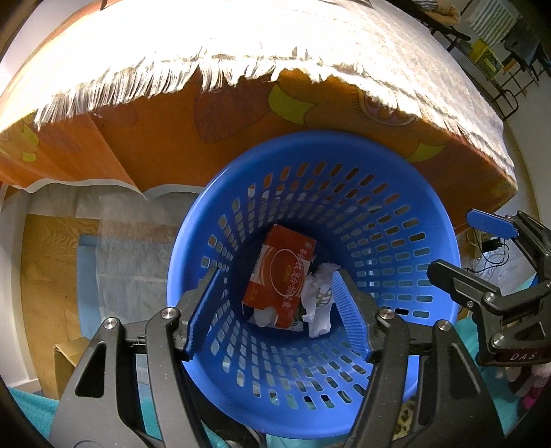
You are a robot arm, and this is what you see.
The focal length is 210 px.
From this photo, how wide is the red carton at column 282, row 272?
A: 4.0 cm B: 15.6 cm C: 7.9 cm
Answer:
C
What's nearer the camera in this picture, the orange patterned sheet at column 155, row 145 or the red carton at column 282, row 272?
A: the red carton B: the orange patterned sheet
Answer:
B
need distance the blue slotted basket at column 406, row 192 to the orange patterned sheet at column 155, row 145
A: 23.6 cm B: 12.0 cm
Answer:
A
